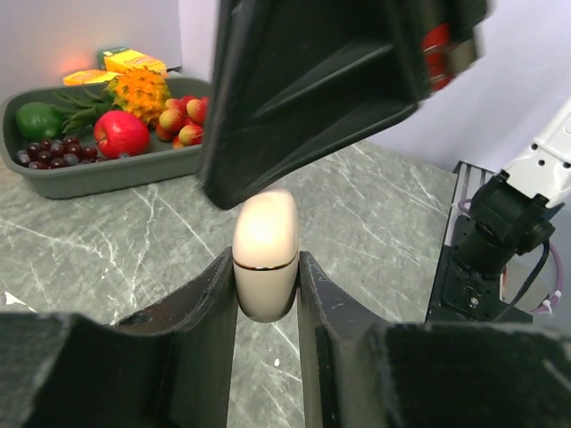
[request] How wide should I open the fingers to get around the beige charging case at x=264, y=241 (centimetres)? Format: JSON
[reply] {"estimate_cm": 2.3}
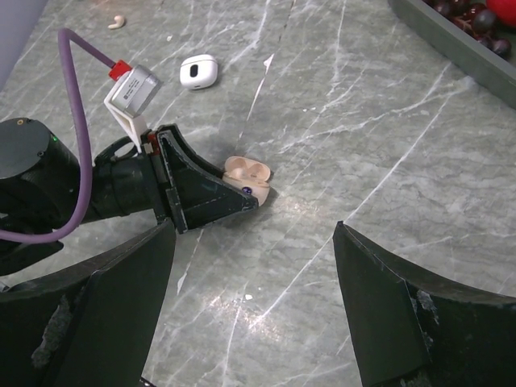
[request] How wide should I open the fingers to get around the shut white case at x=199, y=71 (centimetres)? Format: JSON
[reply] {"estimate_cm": 5.3}
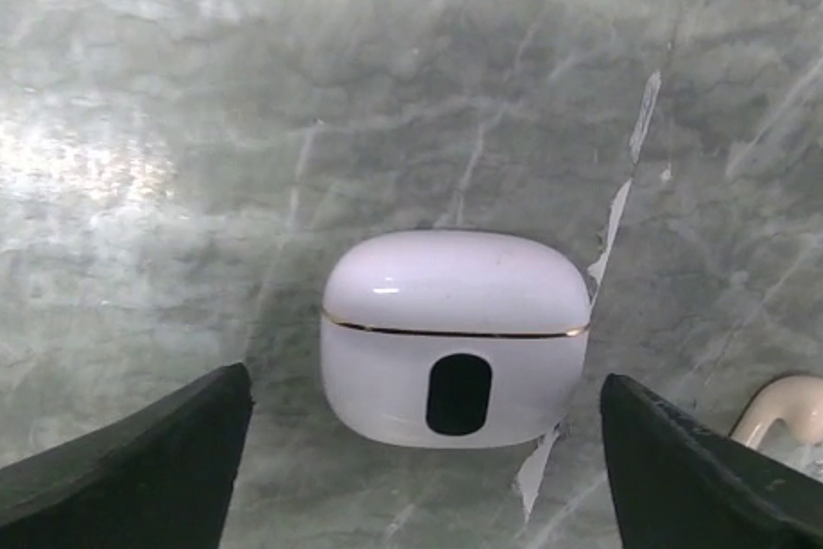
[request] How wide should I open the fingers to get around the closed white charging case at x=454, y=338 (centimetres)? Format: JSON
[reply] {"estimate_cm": 5.2}
